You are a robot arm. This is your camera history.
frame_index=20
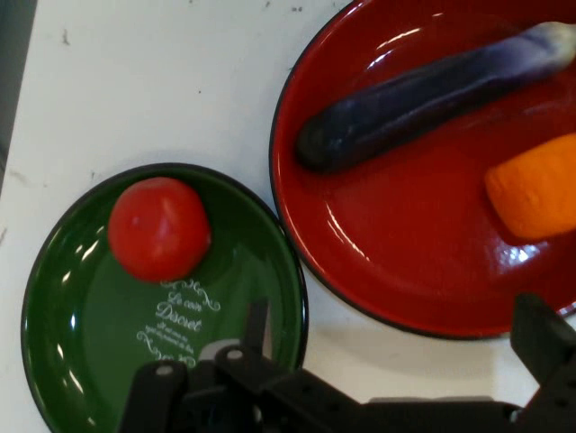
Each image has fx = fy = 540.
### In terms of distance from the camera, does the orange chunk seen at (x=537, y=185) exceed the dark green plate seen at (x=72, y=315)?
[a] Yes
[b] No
[b] No

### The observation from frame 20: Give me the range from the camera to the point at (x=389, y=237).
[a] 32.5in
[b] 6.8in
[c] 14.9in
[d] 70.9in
[c] 14.9in

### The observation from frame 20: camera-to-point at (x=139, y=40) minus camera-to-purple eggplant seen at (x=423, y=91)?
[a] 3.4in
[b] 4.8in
[b] 4.8in

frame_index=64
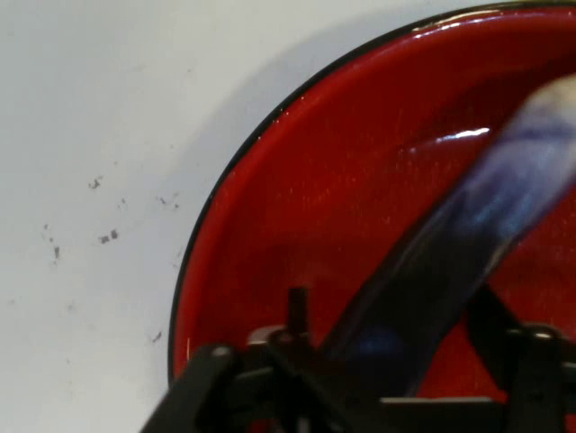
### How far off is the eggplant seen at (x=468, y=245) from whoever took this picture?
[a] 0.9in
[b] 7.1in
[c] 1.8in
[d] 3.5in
[b] 7.1in

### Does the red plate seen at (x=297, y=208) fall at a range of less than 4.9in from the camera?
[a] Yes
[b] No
[b] No

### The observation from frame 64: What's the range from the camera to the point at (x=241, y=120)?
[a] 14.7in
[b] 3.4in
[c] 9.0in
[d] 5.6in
[c] 9.0in

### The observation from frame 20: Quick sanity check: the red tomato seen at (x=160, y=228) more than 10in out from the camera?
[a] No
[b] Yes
[b] Yes

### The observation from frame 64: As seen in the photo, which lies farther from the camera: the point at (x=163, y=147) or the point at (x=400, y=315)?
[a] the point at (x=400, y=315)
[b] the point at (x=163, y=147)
[b] the point at (x=163, y=147)

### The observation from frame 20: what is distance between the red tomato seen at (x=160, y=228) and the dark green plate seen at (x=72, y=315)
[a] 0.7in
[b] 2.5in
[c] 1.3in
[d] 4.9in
[d] 4.9in

